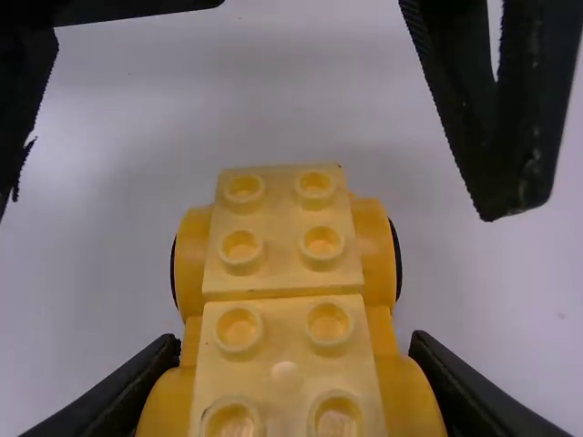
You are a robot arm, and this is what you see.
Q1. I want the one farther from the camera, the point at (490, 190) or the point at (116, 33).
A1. The point at (116, 33).

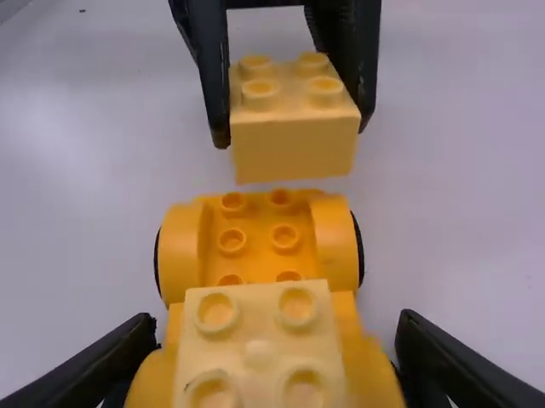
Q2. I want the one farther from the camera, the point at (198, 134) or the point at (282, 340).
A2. The point at (198, 134).

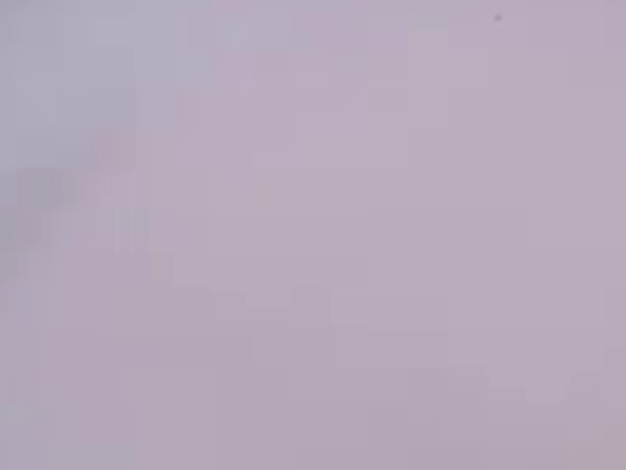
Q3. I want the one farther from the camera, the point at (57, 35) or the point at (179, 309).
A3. The point at (57, 35).

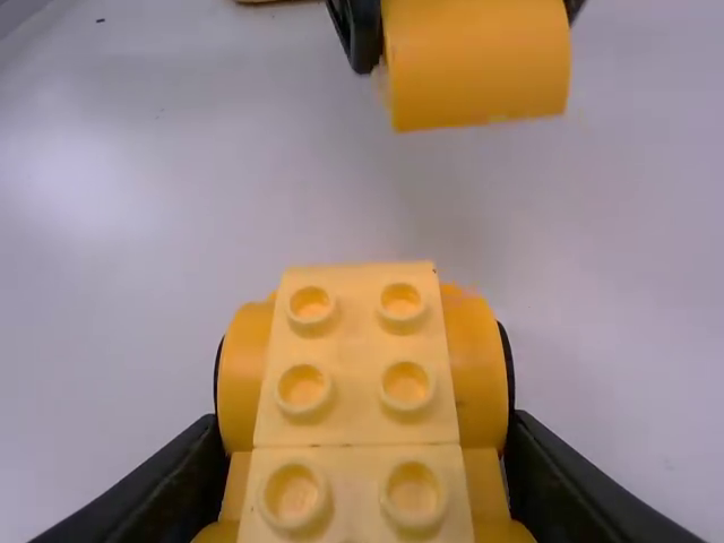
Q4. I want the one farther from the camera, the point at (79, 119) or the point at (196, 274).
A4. The point at (79, 119).

